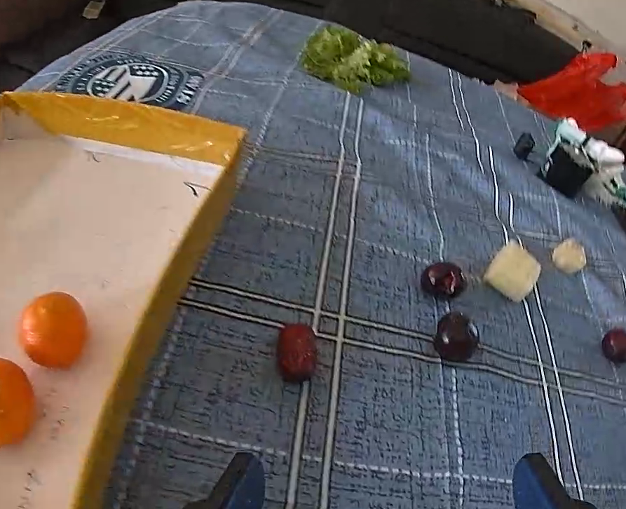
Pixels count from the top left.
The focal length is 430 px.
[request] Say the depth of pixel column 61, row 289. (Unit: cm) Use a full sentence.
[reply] Seen from the camera, pixel column 61, row 289 lies at a depth of 20.6 centimetres.
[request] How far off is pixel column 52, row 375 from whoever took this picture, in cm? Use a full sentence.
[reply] The range from the camera to pixel column 52, row 375 is 17.0 centimetres.
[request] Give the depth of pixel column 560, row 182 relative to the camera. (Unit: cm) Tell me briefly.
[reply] The depth at pixel column 560, row 182 is 44.3 centimetres.
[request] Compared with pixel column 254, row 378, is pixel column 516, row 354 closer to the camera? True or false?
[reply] false
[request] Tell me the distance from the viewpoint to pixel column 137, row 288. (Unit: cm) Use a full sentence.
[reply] Pixel column 137, row 288 lies at roughly 21.9 centimetres from the camera.
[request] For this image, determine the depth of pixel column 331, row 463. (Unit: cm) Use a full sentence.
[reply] The distance from the camera to pixel column 331, row 463 is 17.6 centimetres.
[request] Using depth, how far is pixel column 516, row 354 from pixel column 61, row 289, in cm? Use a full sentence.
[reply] Pixel column 516, row 354 and pixel column 61, row 289 are 27.7 centimetres apart.
